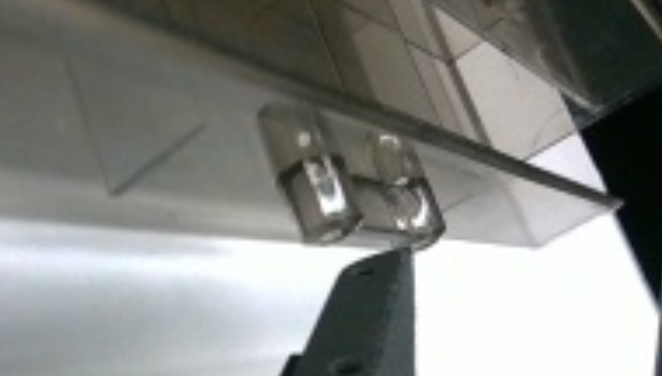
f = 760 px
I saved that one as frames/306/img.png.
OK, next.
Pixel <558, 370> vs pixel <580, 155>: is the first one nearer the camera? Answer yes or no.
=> Yes
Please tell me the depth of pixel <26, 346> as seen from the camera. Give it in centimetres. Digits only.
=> 13.1
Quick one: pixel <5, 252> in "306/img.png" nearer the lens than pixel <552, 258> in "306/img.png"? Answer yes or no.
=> Yes
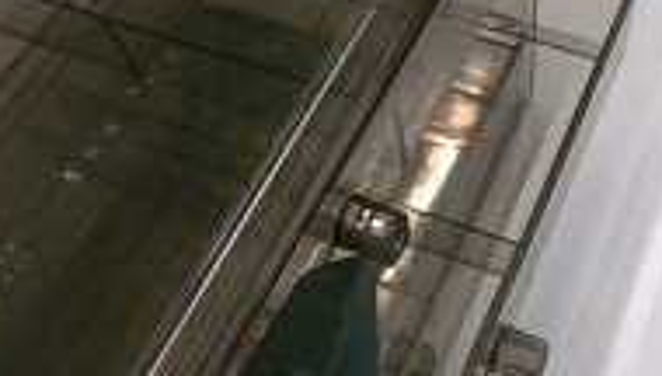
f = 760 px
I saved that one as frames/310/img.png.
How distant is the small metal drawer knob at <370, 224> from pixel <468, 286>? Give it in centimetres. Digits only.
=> 10.3
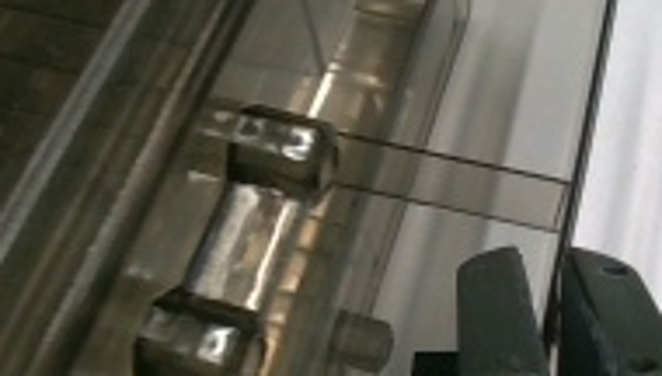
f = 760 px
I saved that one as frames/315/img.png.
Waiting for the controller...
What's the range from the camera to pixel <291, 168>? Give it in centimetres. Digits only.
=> 7.7
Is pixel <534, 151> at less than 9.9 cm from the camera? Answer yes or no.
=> No
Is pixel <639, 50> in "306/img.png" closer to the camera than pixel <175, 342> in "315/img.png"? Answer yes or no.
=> No
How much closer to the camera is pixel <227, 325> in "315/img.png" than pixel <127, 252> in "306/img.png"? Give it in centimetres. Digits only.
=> 8.8
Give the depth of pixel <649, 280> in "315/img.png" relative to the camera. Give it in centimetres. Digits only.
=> 16.8
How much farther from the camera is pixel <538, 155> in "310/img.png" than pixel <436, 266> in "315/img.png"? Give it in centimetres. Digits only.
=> 6.1
